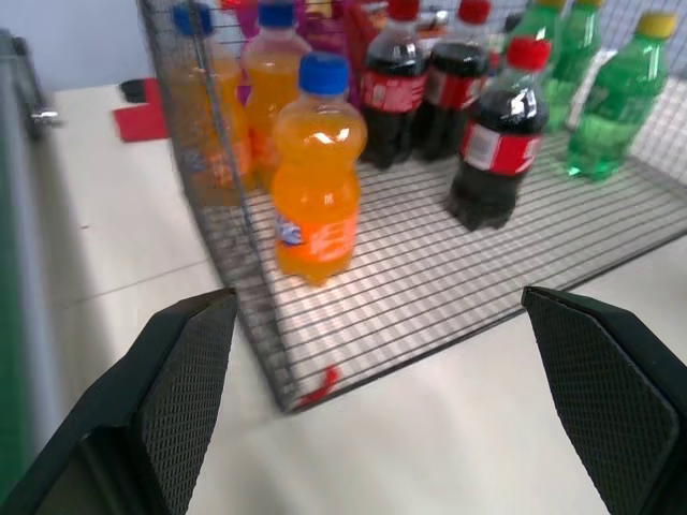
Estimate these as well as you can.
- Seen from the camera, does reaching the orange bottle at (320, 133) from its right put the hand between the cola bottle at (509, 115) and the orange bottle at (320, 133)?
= yes
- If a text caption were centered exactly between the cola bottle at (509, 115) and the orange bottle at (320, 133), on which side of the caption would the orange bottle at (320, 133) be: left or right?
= left
